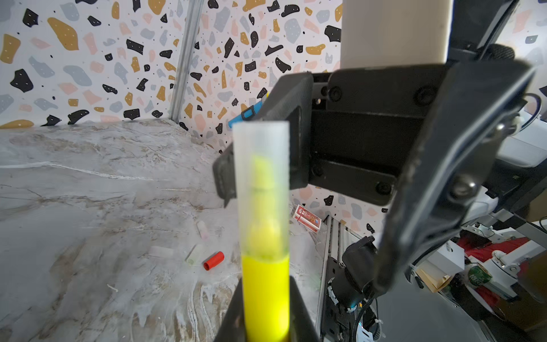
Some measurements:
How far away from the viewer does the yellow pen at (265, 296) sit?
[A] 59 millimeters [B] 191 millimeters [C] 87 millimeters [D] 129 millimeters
[A]
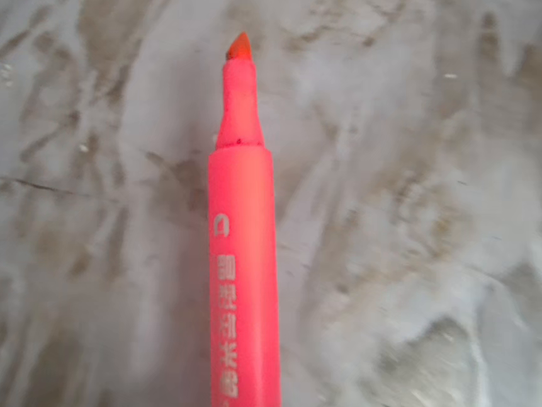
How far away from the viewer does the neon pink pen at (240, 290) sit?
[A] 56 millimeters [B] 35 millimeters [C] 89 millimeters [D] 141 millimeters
[C]
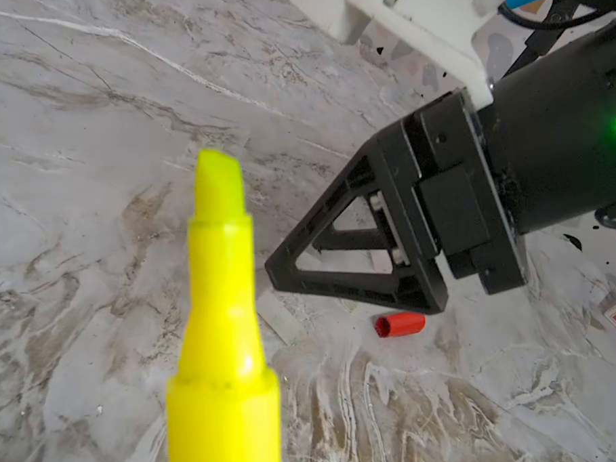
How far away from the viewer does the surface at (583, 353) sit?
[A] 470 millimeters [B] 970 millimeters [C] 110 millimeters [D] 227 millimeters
[A]
